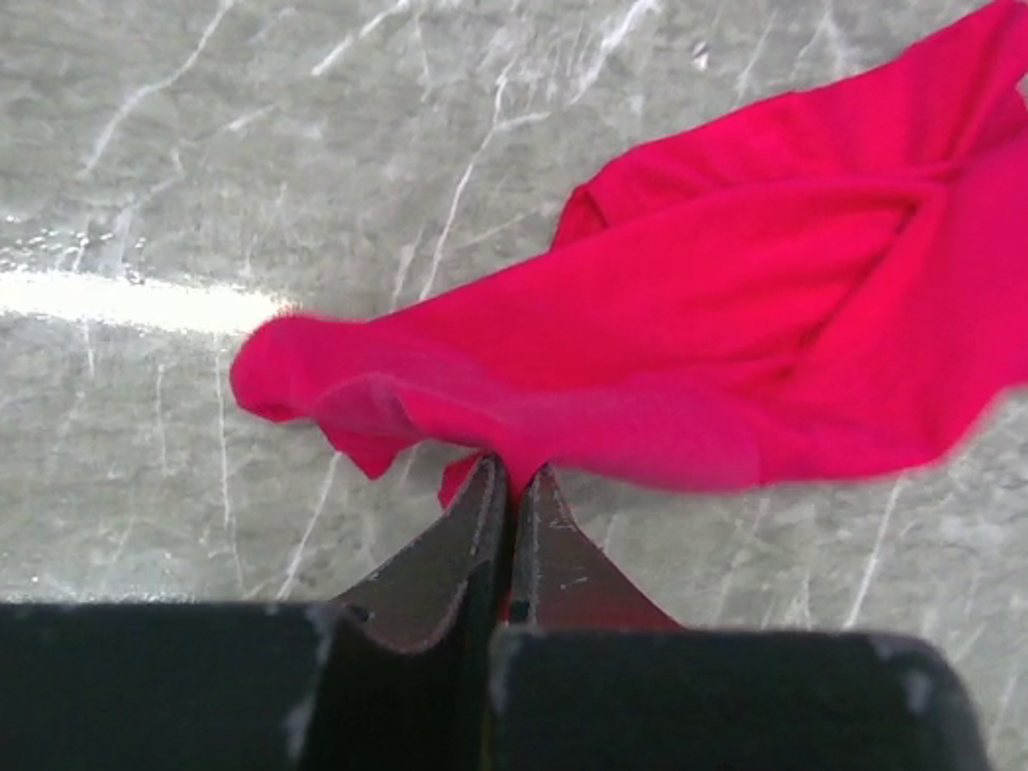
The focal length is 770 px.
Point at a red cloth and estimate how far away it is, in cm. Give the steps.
Location: (797, 287)
Edge pixels: (675, 136), (815, 480)
Span in pixels = √((815 - 675)² + (480 - 136)²) = 371 px
True span ≈ 19.0 cm
Distance = focal length × true span / span in pixels = 770 × 19.0 / 371 = 39.4 cm
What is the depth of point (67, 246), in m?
0.302
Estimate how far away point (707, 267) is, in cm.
38.3
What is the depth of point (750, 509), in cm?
39.9
